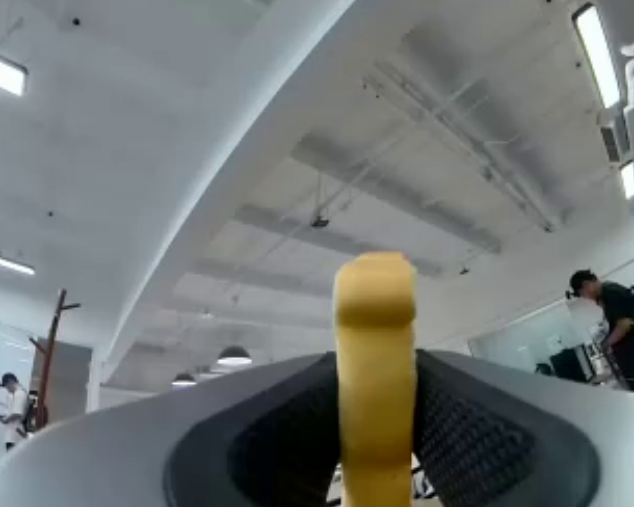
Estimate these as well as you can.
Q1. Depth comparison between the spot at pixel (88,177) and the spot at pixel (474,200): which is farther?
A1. The spot at pixel (474,200)

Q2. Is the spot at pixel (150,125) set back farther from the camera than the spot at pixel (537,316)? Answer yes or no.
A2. No

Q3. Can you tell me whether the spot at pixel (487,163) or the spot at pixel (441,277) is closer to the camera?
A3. The spot at pixel (487,163)

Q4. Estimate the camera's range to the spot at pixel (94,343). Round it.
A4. 4.8 meters

